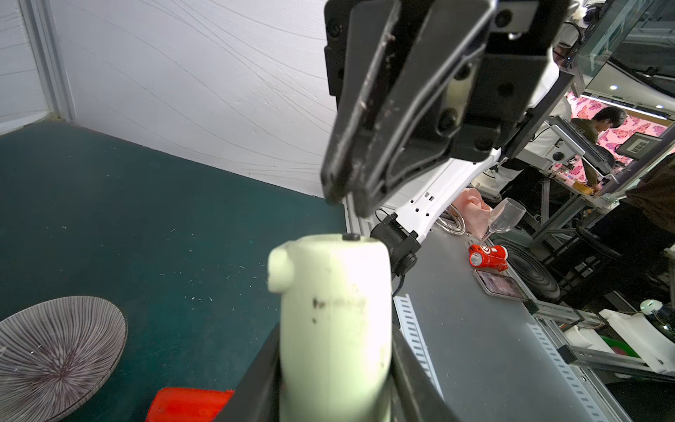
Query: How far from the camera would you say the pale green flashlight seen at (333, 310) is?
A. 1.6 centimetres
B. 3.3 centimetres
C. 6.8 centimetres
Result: C.
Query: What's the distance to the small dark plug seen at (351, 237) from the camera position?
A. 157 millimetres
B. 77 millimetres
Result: B.
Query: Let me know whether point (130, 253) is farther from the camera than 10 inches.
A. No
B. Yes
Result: B.
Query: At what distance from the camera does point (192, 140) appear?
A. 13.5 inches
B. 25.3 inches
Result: B.
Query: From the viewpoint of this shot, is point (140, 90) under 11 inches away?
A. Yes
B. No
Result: B.
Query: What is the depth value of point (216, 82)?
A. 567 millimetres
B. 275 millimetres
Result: A.
